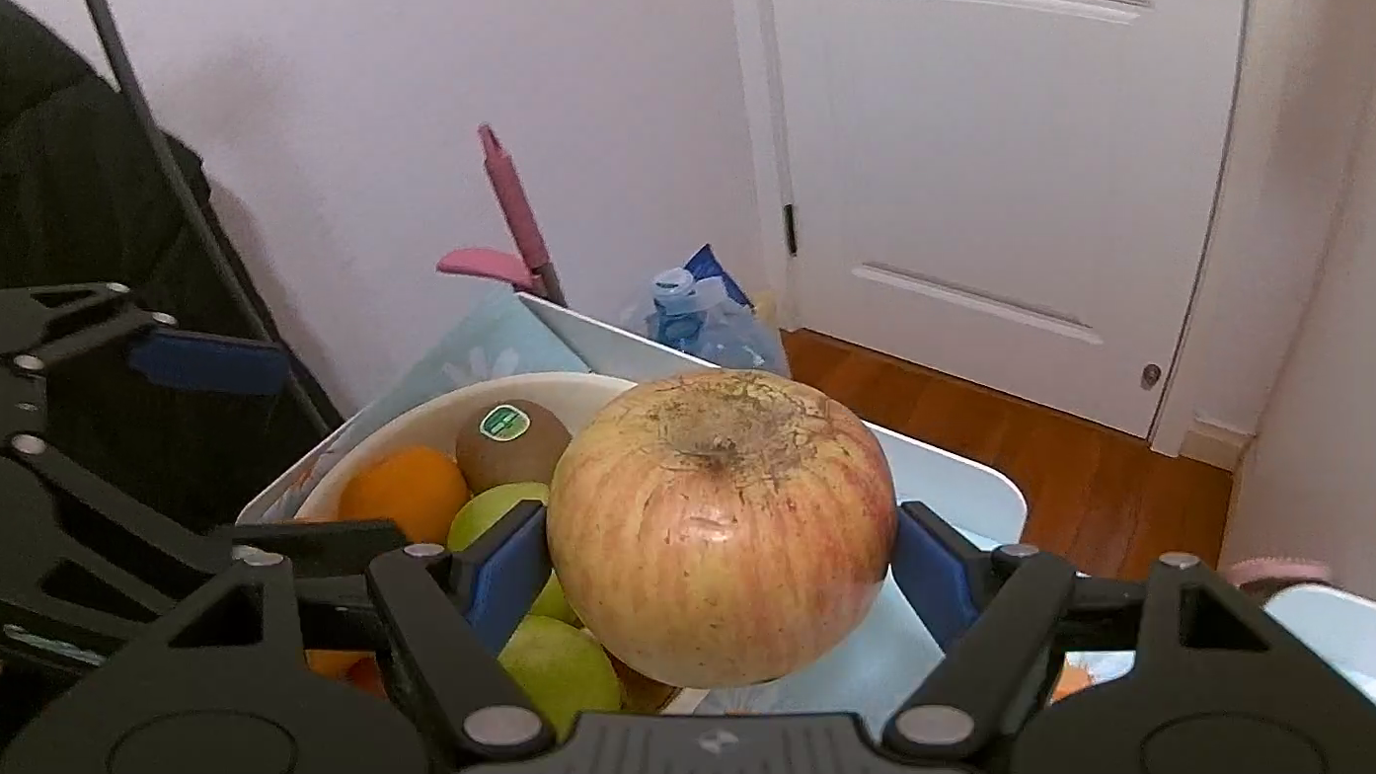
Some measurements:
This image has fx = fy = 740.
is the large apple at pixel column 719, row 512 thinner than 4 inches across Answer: yes
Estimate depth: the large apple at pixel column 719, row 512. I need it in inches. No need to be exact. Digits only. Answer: 4
